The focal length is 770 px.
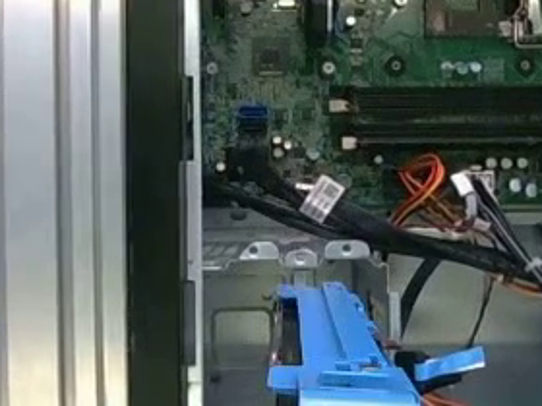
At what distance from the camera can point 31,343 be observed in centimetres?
45.9

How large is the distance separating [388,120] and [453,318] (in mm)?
126

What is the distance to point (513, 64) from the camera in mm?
437

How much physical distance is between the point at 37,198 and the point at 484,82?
0.884 feet

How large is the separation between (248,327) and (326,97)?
14.2 cm

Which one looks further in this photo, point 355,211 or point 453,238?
point 453,238

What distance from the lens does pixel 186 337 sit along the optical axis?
28.8cm

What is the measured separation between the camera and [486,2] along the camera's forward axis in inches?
17.11

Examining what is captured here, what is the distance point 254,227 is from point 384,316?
14.9 centimetres

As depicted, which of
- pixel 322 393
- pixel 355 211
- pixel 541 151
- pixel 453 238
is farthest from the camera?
pixel 541 151

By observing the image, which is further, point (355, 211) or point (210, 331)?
point (210, 331)

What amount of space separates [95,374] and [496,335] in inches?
9.38

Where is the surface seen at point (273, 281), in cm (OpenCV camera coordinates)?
(0.2, 4.5, 45.1)

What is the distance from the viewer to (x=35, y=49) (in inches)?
17.90

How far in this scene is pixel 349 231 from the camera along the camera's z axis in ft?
1.202

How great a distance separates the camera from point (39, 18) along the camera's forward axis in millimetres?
454

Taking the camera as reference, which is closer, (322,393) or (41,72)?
(322,393)

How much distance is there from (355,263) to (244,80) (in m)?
0.165

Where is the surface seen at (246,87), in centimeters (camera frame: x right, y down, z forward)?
(-1.4, -6.6, 43.6)

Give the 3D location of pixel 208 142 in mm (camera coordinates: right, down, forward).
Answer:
(-35, -35, 436)

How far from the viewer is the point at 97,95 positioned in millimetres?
457

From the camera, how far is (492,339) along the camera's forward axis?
0.457m

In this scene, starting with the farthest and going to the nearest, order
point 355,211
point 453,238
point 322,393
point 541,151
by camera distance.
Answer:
point 541,151
point 453,238
point 355,211
point 322,393
